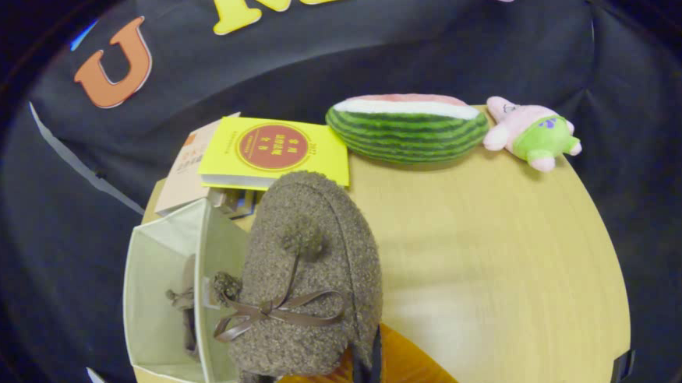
1. Point to the open storage box, then give the depth in centimeters. It may not be in the frame, in which case answer "NOT_FOUND".
(159, 255), 36.2cm
